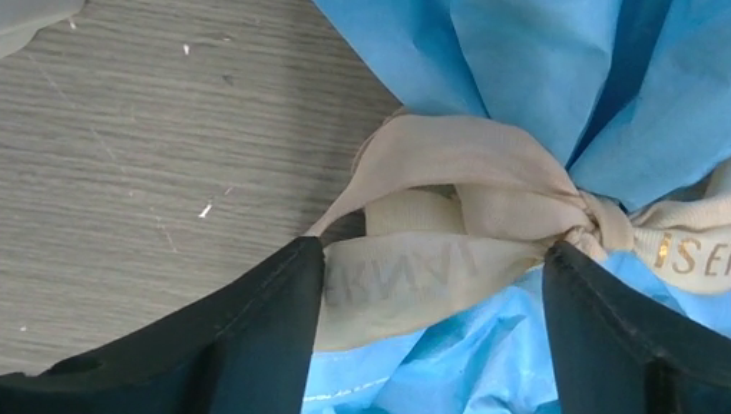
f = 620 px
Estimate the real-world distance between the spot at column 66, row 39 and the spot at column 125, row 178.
4.8 cm
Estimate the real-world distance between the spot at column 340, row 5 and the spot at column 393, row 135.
3.2 cm
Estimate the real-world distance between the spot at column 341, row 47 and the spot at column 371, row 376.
9.7 cm
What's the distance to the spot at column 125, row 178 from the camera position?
22.2 cm
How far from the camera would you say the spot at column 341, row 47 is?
18.9 cm
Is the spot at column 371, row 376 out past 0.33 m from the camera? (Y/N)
N
